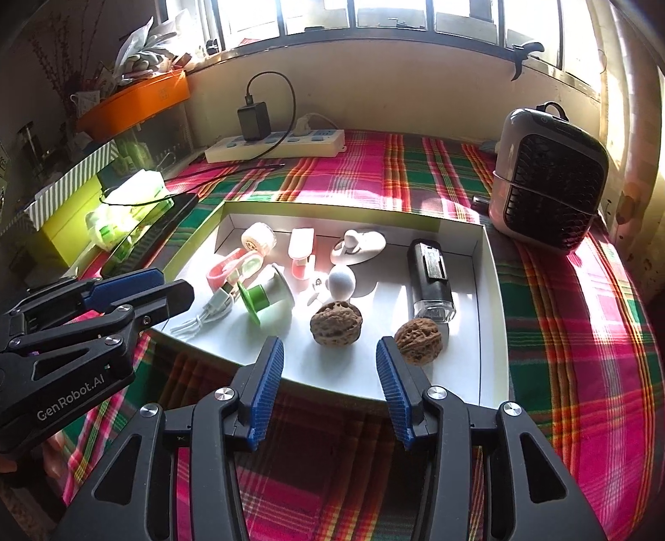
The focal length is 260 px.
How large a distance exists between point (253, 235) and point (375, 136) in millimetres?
348

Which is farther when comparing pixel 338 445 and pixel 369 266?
pixel 369 266

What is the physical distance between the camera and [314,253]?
21.7cm

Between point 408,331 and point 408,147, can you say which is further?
point 408,147

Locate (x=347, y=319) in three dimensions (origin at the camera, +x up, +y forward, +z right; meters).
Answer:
(-0.029, 0.151, 0.009)

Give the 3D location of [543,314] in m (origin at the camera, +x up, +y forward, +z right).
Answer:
(-0.035, 0.164, 0.176)

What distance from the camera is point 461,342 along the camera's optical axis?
158mm

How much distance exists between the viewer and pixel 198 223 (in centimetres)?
28.6

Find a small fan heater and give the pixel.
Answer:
(551, 187)

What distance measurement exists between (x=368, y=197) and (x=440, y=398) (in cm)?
24.5

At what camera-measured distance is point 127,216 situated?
0.281 metres

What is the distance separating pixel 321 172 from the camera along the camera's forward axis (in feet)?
1.116

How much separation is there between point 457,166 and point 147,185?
1.533 feet

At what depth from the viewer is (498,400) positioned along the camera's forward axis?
0.346ft

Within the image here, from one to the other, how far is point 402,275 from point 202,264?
0.581 feet

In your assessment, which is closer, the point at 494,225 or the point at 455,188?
the point at 494,225

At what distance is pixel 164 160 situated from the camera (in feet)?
1.464

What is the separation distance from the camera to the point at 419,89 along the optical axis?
382 millimetres
